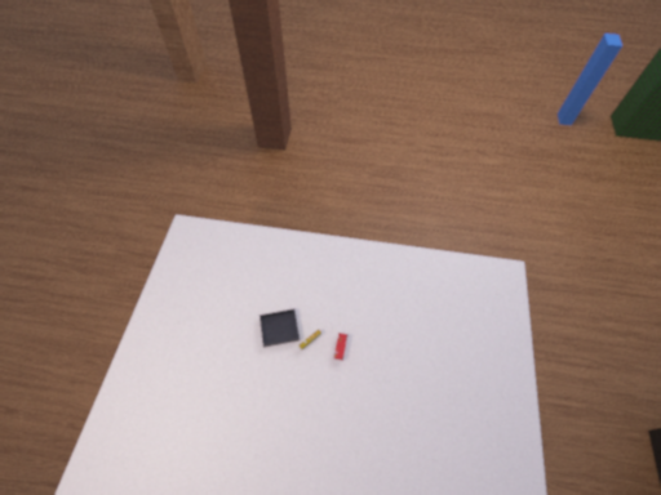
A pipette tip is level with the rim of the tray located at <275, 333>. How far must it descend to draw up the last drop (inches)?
0.5
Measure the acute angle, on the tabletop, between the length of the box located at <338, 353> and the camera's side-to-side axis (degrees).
78
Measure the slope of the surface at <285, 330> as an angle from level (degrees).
1
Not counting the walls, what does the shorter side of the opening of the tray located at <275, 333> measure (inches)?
2.9
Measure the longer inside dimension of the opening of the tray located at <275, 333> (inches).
3.3
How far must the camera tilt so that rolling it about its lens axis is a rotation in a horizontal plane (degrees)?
31
